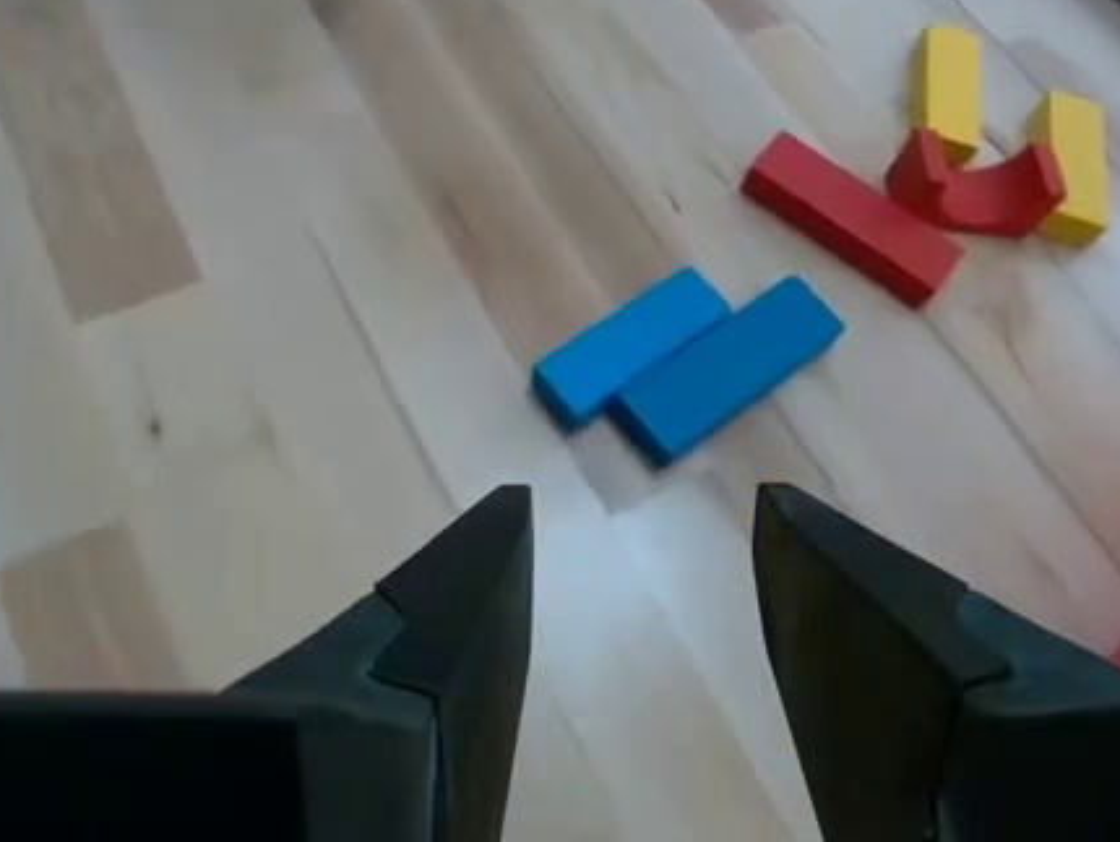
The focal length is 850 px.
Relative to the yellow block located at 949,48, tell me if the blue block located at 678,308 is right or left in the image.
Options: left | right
left

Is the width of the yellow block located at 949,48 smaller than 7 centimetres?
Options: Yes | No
Yes

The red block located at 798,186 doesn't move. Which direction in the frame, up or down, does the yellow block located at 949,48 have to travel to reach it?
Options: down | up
down

